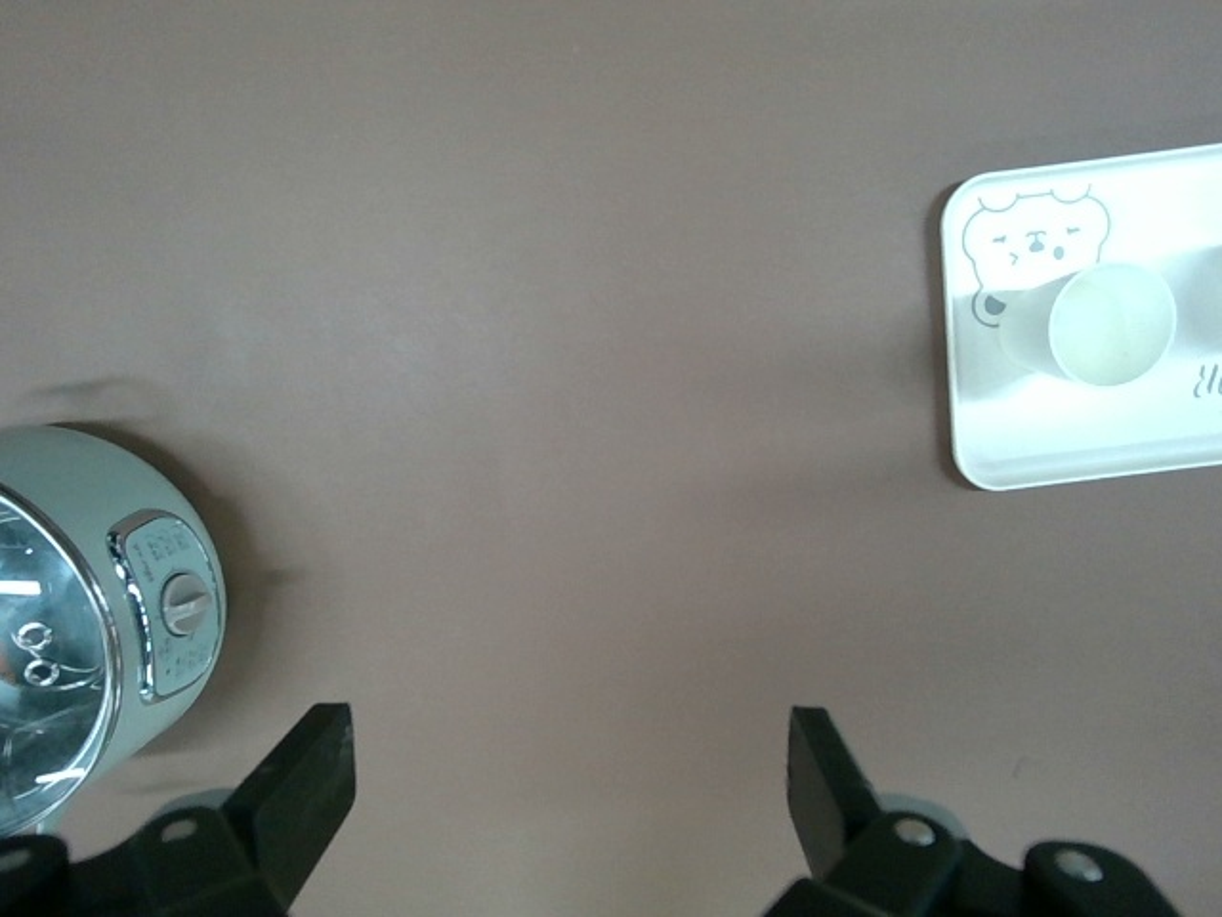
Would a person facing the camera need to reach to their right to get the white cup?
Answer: no
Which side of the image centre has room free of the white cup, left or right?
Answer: left
